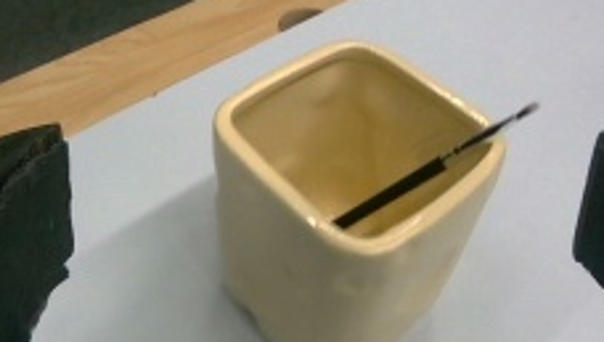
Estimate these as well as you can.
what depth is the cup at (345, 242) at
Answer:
I'd estimate 6.7 inches.
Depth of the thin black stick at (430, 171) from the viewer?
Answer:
Maybe 8.4 inches.
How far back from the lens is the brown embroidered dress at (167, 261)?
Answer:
This image doesn't seem to have a brown embroidered dress in it.
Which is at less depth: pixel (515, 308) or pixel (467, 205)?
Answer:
Looks like pixel (467, 205).
